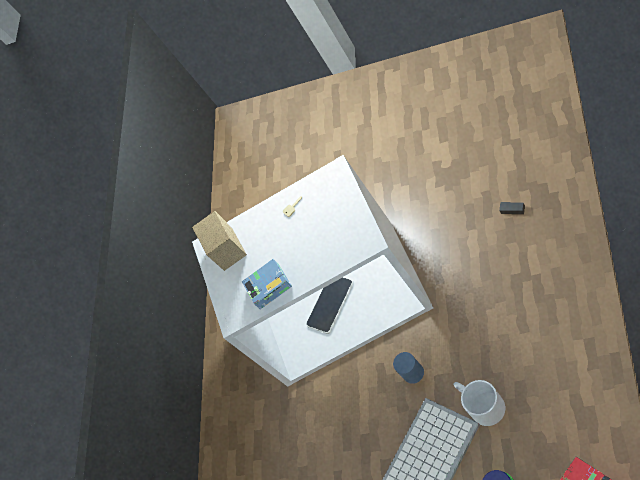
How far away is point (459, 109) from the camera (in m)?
2.257

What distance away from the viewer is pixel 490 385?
1.825 meters

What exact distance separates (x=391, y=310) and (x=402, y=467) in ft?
1.176

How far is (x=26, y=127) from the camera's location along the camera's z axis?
4.172 metres

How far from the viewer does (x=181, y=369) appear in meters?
2.110

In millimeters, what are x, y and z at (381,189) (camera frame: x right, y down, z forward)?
(152, -125, 2240)

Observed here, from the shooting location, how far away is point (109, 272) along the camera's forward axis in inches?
75.34

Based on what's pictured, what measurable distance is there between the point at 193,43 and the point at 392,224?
6.917ft

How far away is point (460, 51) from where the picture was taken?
233.8cm

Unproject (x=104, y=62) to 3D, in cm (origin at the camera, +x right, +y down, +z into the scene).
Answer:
(-98.7, -81.3, 416.2)

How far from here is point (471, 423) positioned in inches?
73.59

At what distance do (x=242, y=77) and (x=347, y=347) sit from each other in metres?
1.974

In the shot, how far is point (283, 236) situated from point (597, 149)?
4.854ft

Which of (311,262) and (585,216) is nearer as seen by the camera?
(311,262)

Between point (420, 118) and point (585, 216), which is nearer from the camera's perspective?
point (585, 216)

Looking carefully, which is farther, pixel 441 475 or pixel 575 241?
pixel 575 241

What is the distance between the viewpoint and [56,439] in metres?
3.300
